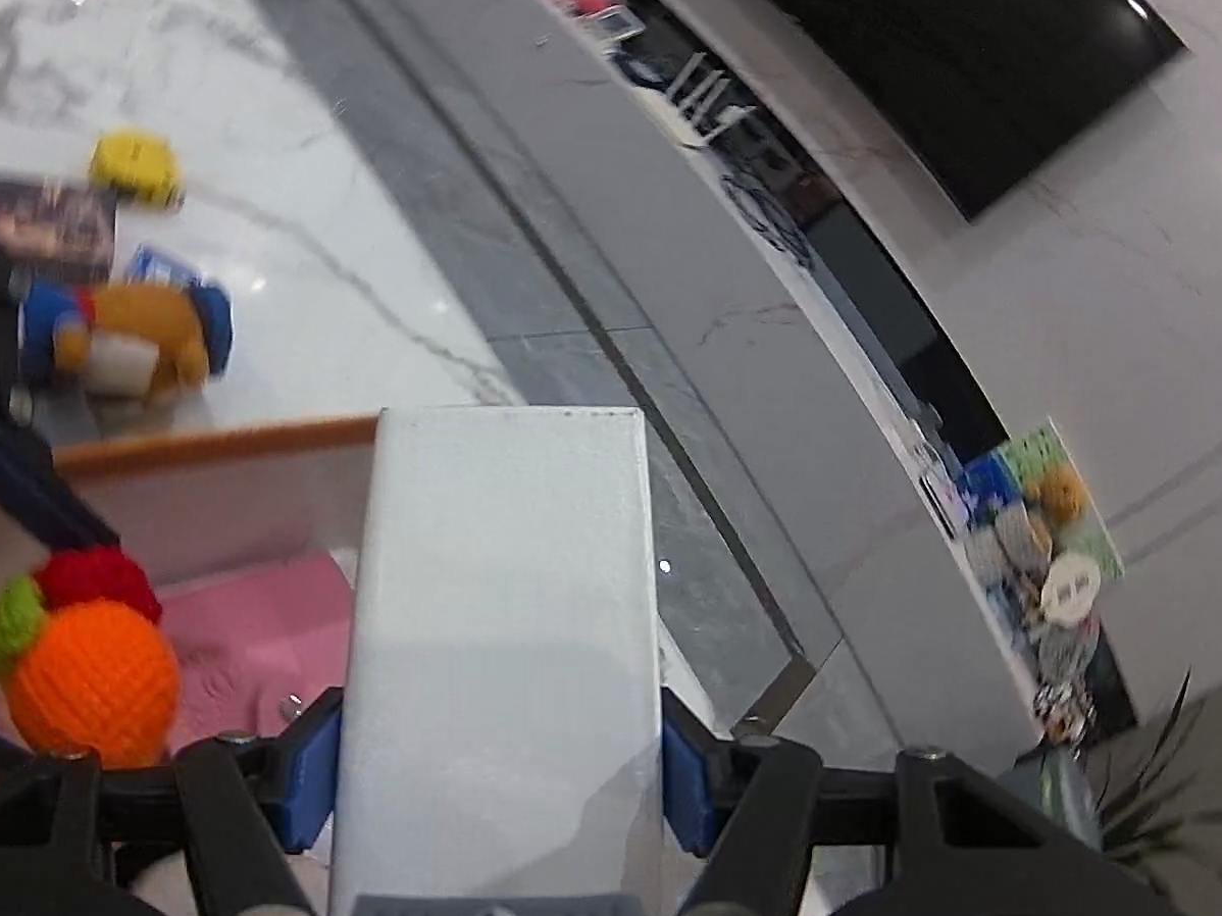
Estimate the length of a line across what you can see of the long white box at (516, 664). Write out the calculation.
Actual size ≈ 5.3 cm
Endpoints: (348, 670), (659, 660)
Apparent size = √((659 - 348)² + (670 - 660)²) = 311 px
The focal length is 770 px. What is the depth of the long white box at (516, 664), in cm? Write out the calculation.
Depth = focal length · actual size / apparent size = 770 · 5.3 / 311 = 13.1 cm
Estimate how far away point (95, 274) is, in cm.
30.8
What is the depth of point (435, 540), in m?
0.141
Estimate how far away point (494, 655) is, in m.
0.130
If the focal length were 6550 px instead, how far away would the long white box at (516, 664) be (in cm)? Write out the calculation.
Depth = focal length · actual size / apparent size = 6550 · 5.3 / 311 = 111.6 cm
